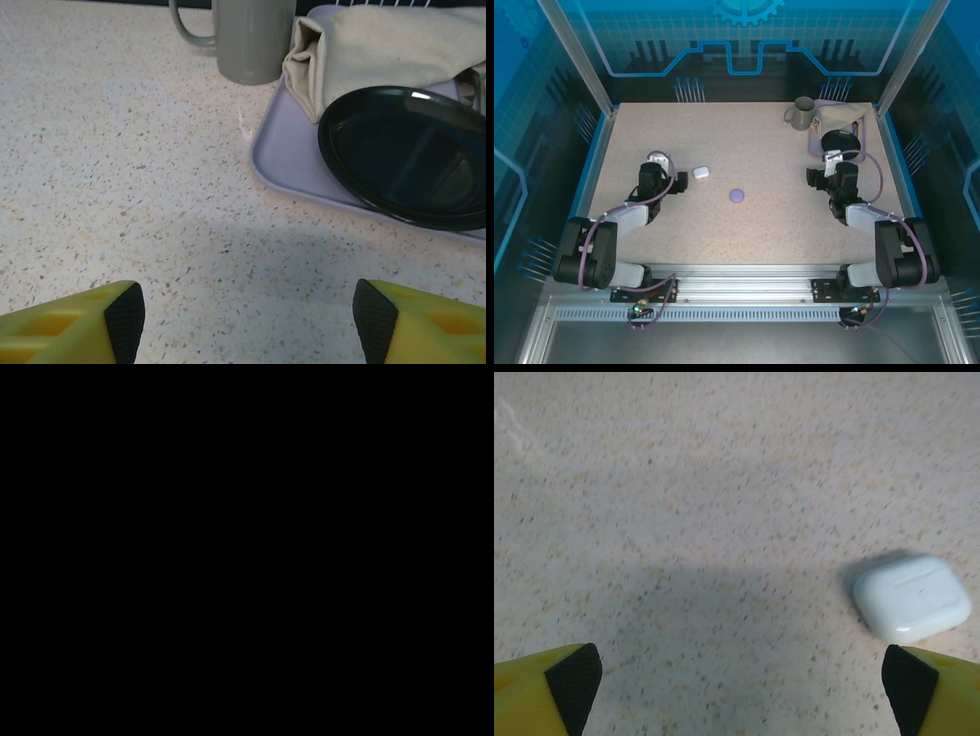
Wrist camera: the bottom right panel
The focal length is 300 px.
Prompt: Find the distance between the white charging case located at (x=912, y=598) and the camera.
Response: ~6.3 inches

Prompt: Which is the more faraway one, point (x=964, y=657) or point (x=940, y=701)?
Response: Point (x=964, y=657)

Prompt: Please report the distance between the lens and point (x=759, y=577).
Response: ~7.4 inches

Prompt: Is it the case that point (x=680, y=633) lies farther from the camera than point (x=943, y=472)?
Response: No

Prompt: how far point (x=752, y=534) from the white charging case located at (x=912, y=598)
Response: ~4.1 inches

